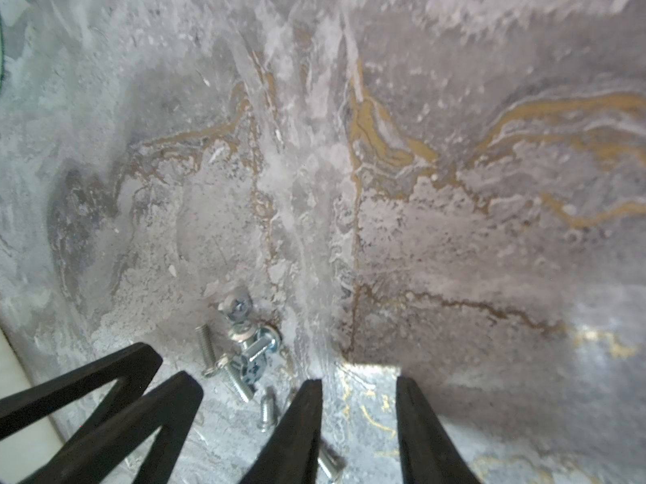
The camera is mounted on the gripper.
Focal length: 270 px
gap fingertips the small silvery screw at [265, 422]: 62 millimetres
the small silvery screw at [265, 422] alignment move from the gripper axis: 45 millimetres to the left and 40 millimetres down
